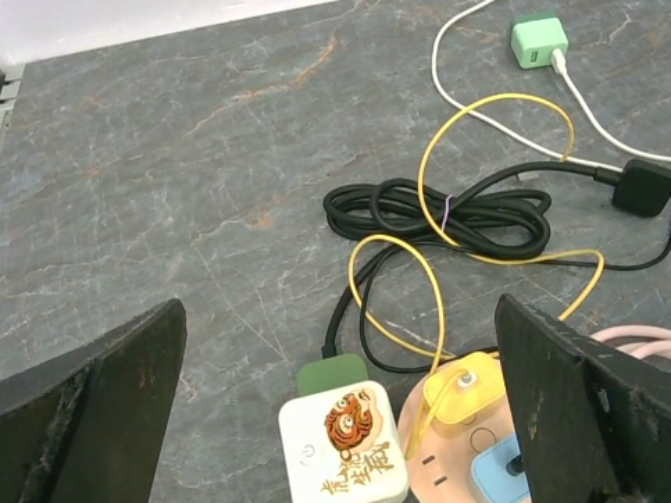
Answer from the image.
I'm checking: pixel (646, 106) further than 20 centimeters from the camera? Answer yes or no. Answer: yes
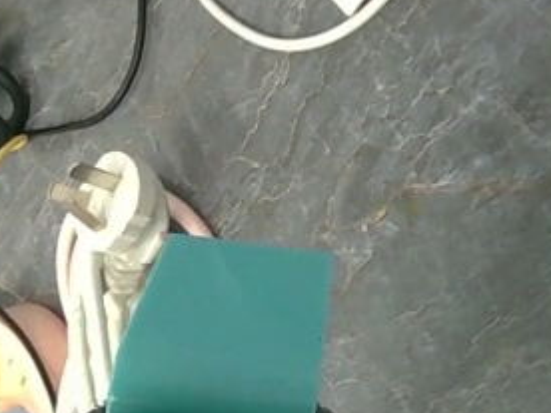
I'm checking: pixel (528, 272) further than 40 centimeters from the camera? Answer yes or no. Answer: no
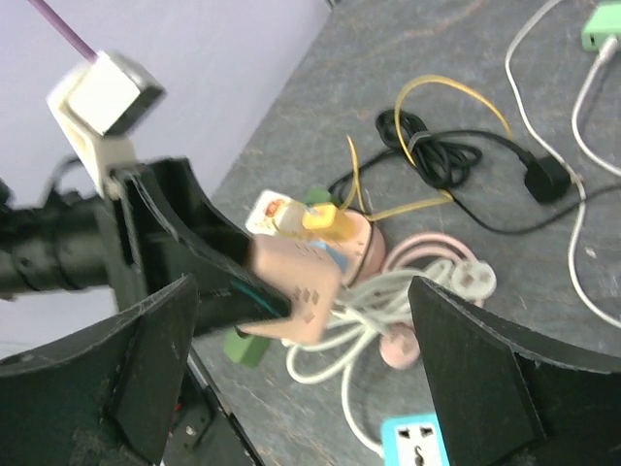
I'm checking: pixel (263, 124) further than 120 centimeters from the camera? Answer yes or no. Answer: no
